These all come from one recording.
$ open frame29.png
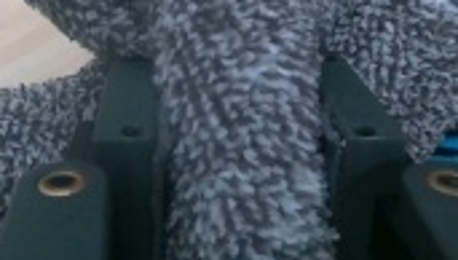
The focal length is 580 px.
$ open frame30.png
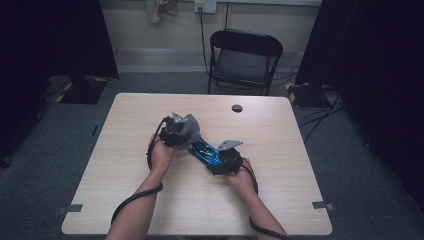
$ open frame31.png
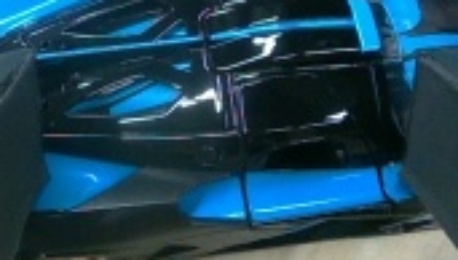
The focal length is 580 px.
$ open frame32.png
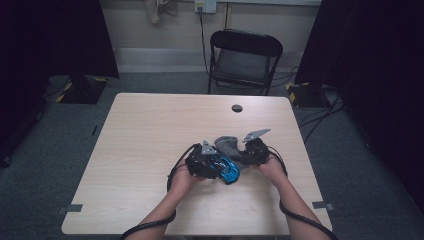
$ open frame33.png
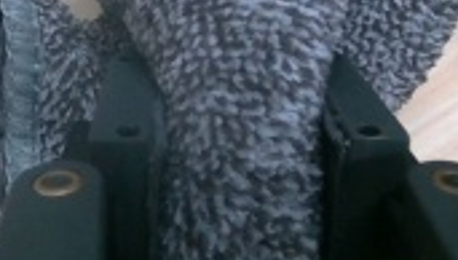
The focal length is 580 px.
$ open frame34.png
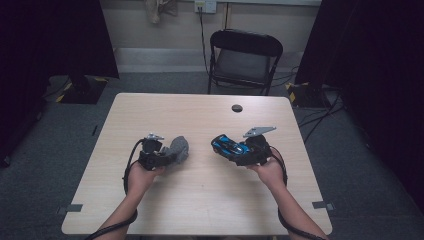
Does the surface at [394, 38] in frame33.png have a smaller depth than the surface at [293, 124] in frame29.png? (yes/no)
no
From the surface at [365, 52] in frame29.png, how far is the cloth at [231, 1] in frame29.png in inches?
1.2 inches
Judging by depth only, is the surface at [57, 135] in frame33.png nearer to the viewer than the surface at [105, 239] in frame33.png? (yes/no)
no
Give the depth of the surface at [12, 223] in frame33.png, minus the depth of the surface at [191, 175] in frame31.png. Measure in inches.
-1.9 inches
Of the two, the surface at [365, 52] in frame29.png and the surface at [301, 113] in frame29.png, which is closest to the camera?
the surface at [301, 113] in frame29.png
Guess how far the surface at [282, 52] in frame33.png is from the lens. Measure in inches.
3.0 inches
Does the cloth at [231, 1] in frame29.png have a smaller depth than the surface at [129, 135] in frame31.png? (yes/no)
yes
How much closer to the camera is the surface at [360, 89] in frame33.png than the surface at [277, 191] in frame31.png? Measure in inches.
1.1 inches
